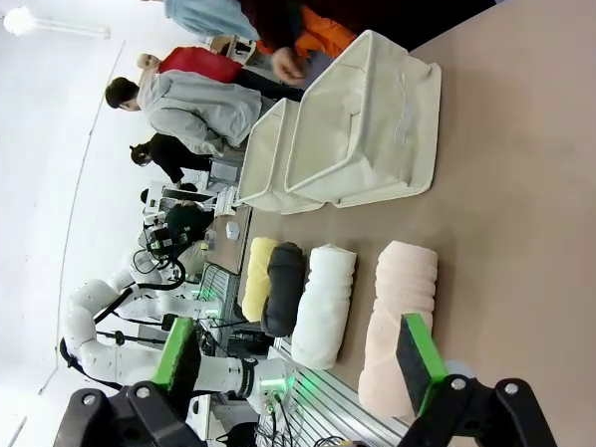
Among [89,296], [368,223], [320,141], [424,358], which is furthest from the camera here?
[89,296]

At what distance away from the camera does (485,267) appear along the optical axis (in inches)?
14.91

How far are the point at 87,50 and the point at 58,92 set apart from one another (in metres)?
0.776

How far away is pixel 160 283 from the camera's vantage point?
3.960 ft

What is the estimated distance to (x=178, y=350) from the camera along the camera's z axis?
11.4cm

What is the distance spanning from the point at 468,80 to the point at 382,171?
0.629 feet

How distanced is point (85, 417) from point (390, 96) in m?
0.493

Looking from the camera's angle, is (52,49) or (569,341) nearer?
(569,341)

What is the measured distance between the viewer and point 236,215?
93.30 inches

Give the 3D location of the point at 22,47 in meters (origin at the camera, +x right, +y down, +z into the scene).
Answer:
(-4.238, -2.715, 3.910)

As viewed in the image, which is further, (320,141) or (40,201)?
(40,201)

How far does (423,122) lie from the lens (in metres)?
0.502

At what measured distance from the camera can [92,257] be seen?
175.33 inches

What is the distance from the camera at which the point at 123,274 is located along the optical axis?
1111 mm

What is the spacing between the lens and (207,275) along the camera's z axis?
291.1 cm

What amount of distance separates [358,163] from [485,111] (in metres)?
0.186

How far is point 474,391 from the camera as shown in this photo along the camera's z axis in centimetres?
8.9

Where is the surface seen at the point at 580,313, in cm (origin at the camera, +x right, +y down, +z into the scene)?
(26.3, 8.3, 25.7)

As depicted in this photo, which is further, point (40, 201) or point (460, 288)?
point (40, 201)

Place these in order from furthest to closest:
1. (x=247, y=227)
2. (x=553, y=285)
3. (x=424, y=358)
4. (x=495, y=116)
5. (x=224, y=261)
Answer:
(x=224, y=261) → (x=247, y=227) → (x=495, y=116) → (x=553, y=285) → (x=424, y=358)

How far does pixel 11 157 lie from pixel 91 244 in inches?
70.36

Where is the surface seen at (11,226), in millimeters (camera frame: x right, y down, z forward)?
(-3980, 23, 3918)

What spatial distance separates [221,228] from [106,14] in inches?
152.35
